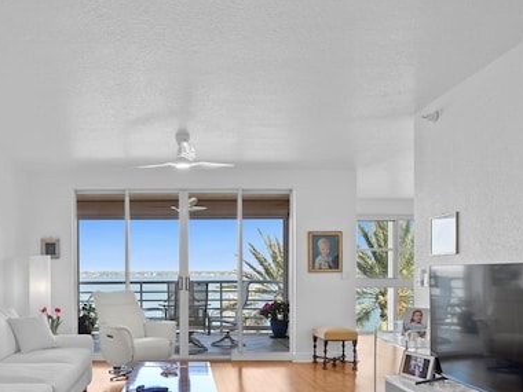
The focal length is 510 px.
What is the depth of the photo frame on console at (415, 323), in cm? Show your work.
Endpoints: (420, 307), (420, 337)
Physical span ~ 22.9 cm
Span in the image = 337 - 307 = 30 px
Distance from the camera = focal length * physical span / span in the image = 510 * 22.9 / 30 = 389.3 cm
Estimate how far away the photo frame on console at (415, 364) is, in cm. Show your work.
Endpoints: (399, 365), (436, 365)
Physical span ~ 24.8 cm
Span in the image = 436 - 399 = 37 px
Distance from the camera = focal length * physical span / span in the image = 510 * 24.8 / 37 = 341.8 cm
